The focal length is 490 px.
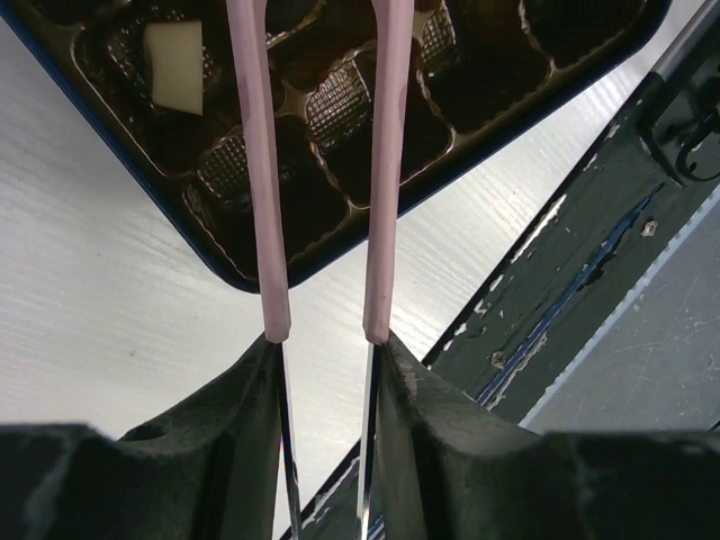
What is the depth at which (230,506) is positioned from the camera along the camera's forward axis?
2.50 inches

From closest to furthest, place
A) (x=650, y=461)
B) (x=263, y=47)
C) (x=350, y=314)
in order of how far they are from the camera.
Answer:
(x=650, y=461)
(x=263, y=47)
(x=350, y=314)

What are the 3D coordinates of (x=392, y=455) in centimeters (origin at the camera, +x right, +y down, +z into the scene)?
(0.6, 3.5, 9.1)

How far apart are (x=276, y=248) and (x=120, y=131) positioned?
5.0 cm

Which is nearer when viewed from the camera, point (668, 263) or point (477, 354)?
point (477, 354)

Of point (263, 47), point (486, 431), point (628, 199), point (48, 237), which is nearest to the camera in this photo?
point (486, 431)

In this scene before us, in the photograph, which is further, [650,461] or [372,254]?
[372,254]

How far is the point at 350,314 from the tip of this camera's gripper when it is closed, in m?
0.10

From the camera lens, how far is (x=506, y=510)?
4.2 cm

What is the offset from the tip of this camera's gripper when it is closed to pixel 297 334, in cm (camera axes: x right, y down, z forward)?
(-2.2, 1.3, 9.3)

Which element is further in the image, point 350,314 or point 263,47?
point 350,314

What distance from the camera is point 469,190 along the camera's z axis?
9.73 inches

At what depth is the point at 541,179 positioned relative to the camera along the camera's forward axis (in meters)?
0.27

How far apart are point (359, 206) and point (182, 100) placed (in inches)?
2.51

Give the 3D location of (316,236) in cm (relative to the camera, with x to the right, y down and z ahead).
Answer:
(-1.5, -1.1, 16.1)

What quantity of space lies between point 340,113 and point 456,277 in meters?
0.12

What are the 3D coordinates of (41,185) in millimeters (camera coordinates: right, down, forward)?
(-111, -30, 162)

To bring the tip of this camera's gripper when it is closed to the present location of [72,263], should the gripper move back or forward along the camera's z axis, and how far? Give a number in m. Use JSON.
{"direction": "forward", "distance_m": 0.030}

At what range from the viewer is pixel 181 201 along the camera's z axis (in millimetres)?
132

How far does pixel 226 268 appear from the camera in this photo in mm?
146

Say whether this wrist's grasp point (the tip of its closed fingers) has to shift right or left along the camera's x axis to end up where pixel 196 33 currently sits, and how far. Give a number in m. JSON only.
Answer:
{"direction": "left", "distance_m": 0.036}

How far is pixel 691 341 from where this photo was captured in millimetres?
420

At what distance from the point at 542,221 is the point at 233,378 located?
22.8 centimetres

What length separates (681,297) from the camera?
1.247ft

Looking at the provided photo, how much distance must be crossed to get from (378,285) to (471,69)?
0.10m

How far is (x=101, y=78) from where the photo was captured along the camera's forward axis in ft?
0.38
